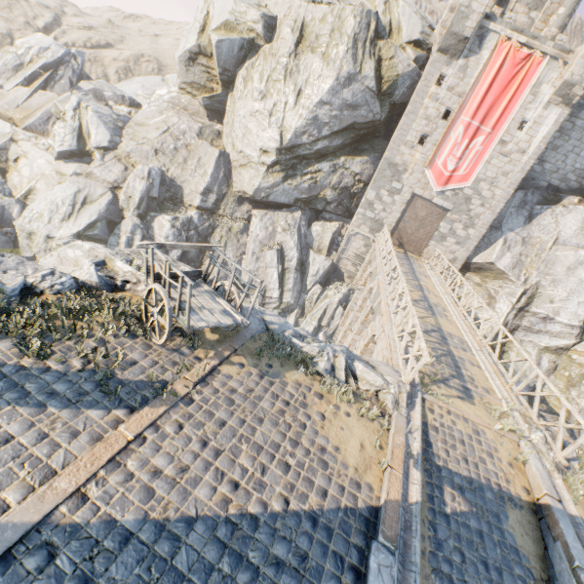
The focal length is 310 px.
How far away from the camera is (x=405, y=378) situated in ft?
26.3

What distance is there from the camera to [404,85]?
22131 mm

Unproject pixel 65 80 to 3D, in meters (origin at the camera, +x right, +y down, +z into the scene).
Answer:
(-18.92, -17.68, 26.59)

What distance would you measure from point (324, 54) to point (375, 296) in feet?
58.0

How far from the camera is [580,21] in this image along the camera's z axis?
230 feet

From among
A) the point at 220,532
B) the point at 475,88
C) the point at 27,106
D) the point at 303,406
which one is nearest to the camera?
the point at 220,532

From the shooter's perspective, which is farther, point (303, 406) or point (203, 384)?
point (303, 406)

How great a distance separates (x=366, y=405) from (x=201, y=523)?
412 centimetres

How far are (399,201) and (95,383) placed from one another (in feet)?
75.2

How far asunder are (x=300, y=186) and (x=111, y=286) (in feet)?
64.2

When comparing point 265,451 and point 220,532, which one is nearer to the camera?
point 220,532

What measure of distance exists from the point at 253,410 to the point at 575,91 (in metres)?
26.0

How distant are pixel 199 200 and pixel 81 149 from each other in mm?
9607

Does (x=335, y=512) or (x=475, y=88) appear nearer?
(x=335, y=512)

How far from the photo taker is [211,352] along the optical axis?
672cm

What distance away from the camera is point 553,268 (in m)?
21.9

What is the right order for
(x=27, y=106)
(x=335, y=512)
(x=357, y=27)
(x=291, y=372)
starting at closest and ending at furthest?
1. (x=335, y=512)
2. (x=291, y=372)
3. (x=357, y=27)
4. (x=27, y=106)

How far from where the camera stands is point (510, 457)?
301 inches

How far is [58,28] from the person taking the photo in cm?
4216

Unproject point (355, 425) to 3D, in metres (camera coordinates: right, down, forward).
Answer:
(1.33, 2.80, 6.47)

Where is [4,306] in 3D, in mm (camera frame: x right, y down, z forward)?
(-5086, 264, 5542)

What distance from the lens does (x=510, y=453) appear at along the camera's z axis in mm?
7650

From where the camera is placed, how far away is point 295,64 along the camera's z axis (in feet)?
74.2
